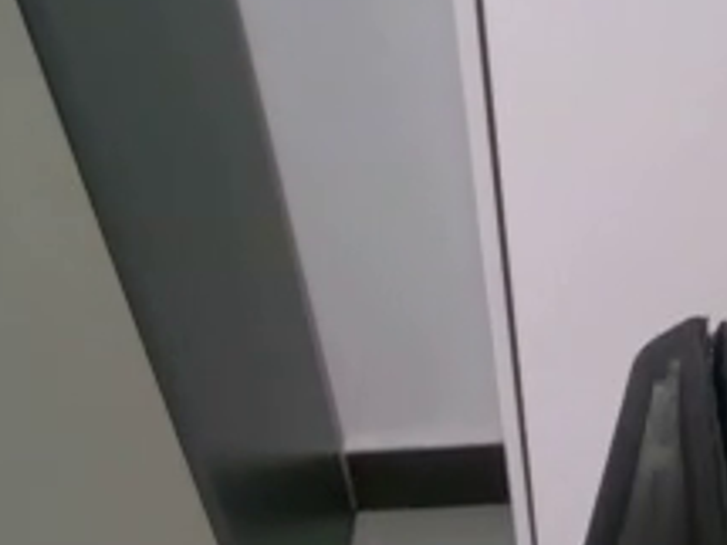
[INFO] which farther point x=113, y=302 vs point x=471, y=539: point x=471, y=539
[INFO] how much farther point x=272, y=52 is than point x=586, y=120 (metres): 0.308
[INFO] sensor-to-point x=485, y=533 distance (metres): 0.991
